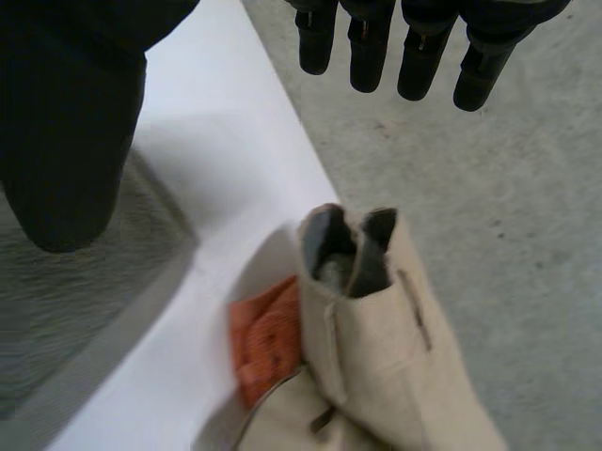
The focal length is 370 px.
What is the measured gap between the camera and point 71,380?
0.503 ft

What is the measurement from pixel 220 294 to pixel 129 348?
8.1cm

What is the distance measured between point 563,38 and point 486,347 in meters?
0.48

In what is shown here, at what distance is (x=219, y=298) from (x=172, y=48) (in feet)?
0.71

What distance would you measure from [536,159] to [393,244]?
1.384 ft

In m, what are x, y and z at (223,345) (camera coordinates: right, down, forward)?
(-0.048, 0.080, 0.241)

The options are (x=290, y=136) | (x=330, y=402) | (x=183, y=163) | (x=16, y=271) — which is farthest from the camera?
(x=290, y=136)

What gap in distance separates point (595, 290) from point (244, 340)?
584 mm

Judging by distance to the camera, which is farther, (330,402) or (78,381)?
(330,402)

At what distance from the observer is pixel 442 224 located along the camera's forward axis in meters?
0.58

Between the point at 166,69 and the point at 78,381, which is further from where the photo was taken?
the point at 166,69

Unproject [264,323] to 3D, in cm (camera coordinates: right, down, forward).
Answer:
(-2.1, 6.4, 23.3)

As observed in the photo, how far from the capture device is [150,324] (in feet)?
0.65

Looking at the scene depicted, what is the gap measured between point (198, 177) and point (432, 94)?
0.39 m

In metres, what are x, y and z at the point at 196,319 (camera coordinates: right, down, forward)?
(-0.063, 0.060, 0.228)

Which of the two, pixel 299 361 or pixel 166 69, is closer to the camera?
pixel 299 361

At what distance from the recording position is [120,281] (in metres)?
0.19

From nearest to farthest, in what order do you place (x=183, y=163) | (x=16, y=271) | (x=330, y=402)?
1. (x=16, y=271)
2. (x=330, y=402)
3. (x=183, y=163)

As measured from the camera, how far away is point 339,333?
0.16 meters

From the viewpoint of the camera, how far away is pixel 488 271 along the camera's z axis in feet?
1.94

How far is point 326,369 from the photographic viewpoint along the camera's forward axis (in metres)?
0.18

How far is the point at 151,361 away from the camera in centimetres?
19.0

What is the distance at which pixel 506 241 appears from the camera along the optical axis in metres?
0.57
